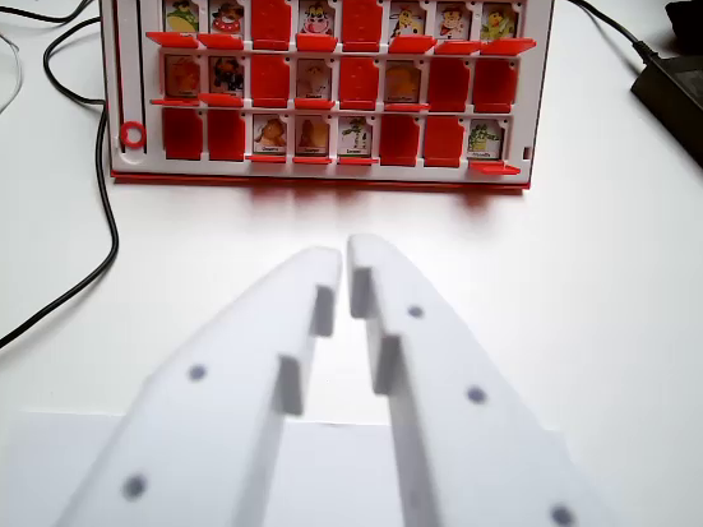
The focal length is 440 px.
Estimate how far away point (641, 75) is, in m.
0.384
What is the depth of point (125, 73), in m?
0.318
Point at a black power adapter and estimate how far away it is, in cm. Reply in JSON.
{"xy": [671, 93], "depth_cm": 35.8}
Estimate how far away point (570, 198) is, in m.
0.328
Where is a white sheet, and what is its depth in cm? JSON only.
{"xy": [52, 451], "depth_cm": 22.8}
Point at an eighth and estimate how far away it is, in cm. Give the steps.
Pixel: (486, 139)
Edges: (485, 120), (485, 160)
Size in the image = 160 - 120 = 40 px
True size ~ 2.9 cm
Distance from the camera = focal length * true size / size in the image = 440 * 2.9 / 40 = 31.9 cm
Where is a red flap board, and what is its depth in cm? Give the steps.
Pixel: (320, 176)
Edges: (103, 53), (547, 53)
Size in the image = 547 - 103 = 444 px
True size ~ 30.8 cm
Distance from the camera = focal length * true size / size in the image = 440 * 30.8 / 444 = 30.5 cm
